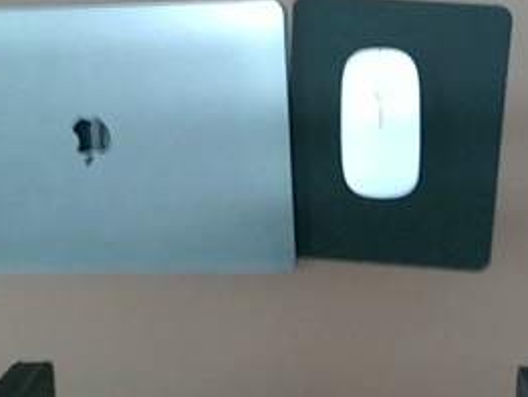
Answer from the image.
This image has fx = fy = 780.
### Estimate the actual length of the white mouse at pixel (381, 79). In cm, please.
11.5

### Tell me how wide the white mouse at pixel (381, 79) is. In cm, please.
5.9

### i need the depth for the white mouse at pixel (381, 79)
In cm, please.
58.7

